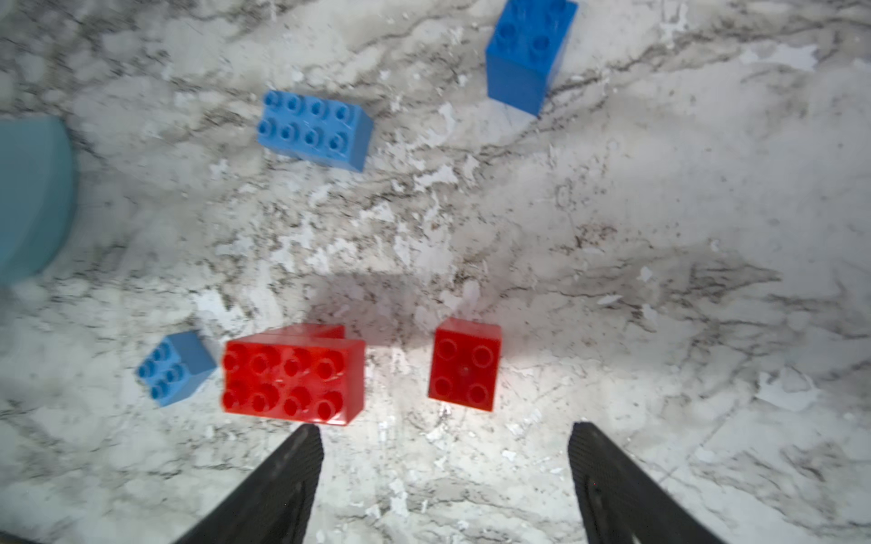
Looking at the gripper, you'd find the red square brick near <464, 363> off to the right in this shot.
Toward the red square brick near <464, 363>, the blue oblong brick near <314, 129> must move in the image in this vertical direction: down.
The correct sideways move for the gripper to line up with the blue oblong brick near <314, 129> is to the left.
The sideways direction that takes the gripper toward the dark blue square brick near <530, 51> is right.
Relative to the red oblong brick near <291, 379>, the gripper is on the right.
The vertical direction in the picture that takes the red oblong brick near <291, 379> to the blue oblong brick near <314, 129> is up.
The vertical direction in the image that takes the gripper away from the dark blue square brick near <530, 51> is down.
